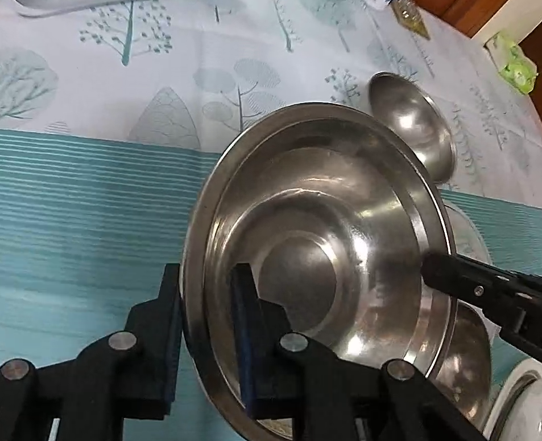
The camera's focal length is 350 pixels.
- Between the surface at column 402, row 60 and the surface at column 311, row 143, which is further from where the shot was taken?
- The surface at column 402, row 60
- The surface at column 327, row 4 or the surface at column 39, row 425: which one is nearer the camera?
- The surface at column 39, row 425
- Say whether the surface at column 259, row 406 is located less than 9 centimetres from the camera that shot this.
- Yep
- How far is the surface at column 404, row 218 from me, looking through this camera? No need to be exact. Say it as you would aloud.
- Nineteen centimetres
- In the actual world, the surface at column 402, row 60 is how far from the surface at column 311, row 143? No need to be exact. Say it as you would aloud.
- Thirty-six centimetres
